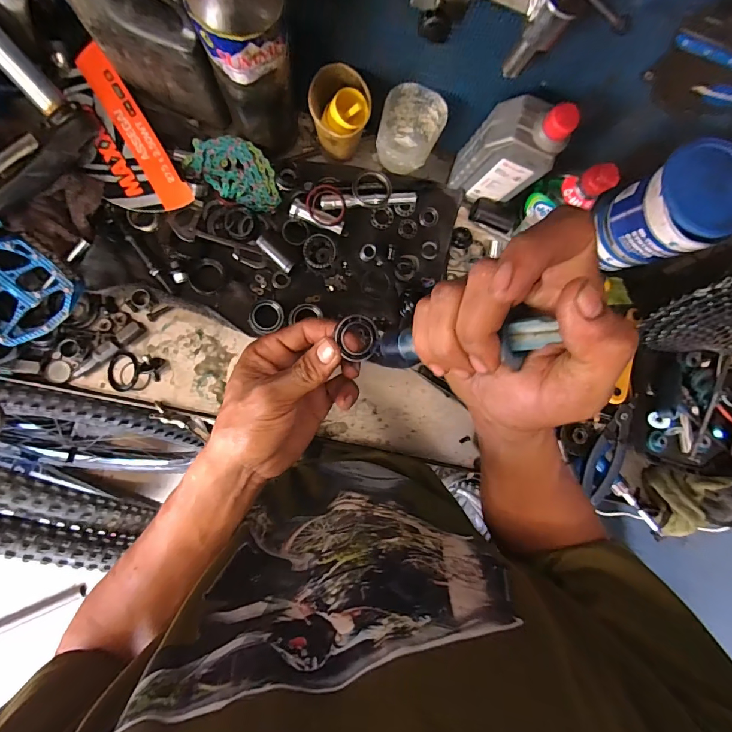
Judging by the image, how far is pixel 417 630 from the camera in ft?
0.711

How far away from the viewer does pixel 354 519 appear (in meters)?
0.343

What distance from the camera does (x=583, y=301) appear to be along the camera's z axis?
0.160 meters

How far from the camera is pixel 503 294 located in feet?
0.527

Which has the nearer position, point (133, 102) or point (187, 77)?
point (187, 77)

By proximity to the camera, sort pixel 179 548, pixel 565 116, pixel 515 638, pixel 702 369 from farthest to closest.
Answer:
pixel 702 369 > pixel 565 116 > pixel 179 548 > pixel 515 638

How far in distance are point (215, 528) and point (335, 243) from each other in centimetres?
36.5

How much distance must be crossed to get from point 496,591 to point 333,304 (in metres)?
0.388

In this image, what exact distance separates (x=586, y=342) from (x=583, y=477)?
1.576 ft

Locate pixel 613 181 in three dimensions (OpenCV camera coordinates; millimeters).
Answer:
(264, -197, 431)

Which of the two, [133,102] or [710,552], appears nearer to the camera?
[133,102]

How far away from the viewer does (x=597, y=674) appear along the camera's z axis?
0.199 metres

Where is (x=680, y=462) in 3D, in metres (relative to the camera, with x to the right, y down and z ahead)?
(0.449, 0.137, 0.574)

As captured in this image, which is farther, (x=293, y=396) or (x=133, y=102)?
(x=133, y=102)

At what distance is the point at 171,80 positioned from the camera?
0.434 meters

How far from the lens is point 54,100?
1.416 ft

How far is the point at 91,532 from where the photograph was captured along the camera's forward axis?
73.1 centimetres

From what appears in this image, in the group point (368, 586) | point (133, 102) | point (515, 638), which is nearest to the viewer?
point (515, 638)

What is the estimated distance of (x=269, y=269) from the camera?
527 mm

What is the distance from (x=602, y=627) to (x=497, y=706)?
0.100 m

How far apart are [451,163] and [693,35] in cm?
29.6

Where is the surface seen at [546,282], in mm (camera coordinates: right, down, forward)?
(83, -38, 184)

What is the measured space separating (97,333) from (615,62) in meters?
0.627
